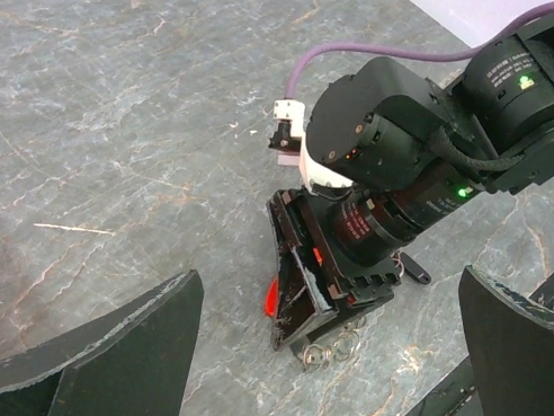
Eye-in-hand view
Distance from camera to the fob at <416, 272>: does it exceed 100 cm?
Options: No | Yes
No
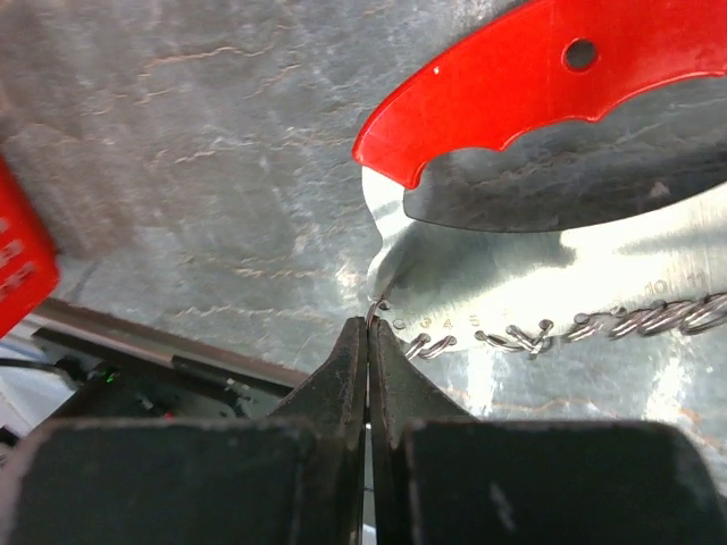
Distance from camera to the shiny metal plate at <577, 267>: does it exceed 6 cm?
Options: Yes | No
Yes
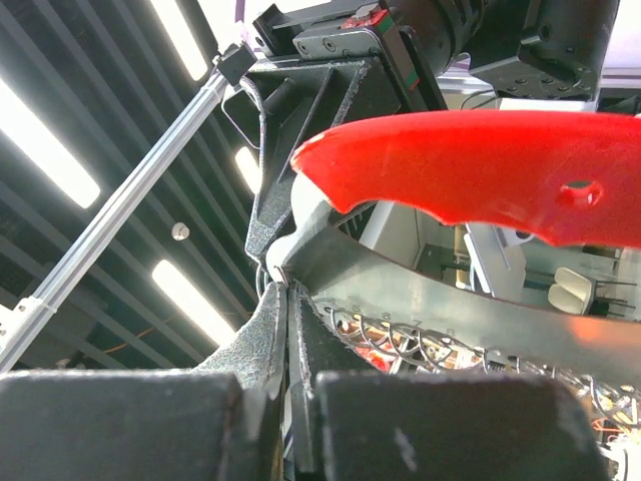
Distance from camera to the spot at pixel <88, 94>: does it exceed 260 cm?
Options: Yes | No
No
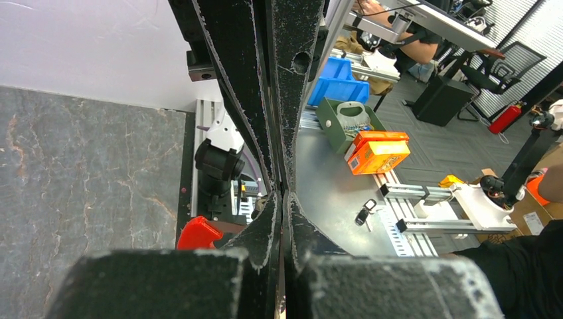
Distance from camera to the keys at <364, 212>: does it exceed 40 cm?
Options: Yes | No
Yes
